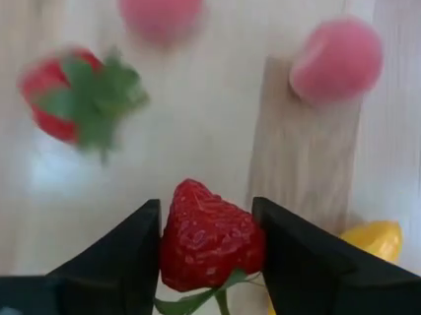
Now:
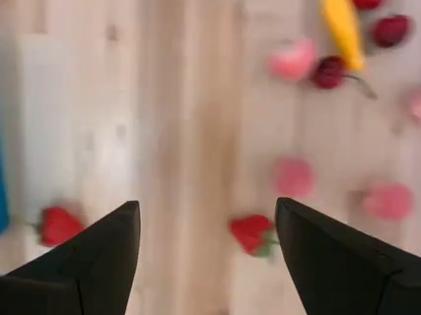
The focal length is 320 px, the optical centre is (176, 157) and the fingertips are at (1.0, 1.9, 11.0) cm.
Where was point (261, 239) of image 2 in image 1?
[70, 81]
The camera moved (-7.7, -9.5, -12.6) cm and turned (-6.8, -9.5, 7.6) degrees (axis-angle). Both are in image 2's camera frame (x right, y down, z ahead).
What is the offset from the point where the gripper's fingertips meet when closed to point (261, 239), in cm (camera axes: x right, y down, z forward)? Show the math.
Same point in image 1: (70, 81)
Lens distortion: small
With the camera's turn undone = (70, 81) rotated by (6.8, 9.5, -7.6) degrees = (112, 55)
Parallax in y = 55 - 239 = -184 px
Pixels from centre = 55 - 157 = -102 px
Depth = (focal length * move down - pixels from centre * move ahead) / parallax = (320 * (-9.5) - (-102) * (-12.6)) / (-184) = (-3040 - 1285.2) / (-184) = -4325.2 / (-184) = 23.5 cm
Right of the camera = (x - centre x) * depth / focal length = (261 - 176) * 23.5 / 320 = 6.2 cm
Down from the camera = (y - centre y) * depth / focal length = (239 - 157) * 23.5 / 320 = 6.0 cm
From the fingertips = (right, down, depth) - fingertips = (6.2, 6.0, 23.5) - (1.0, 1.9, 11.0) = (5.2, 4.1, 12.5) cm
Between the fingers? no
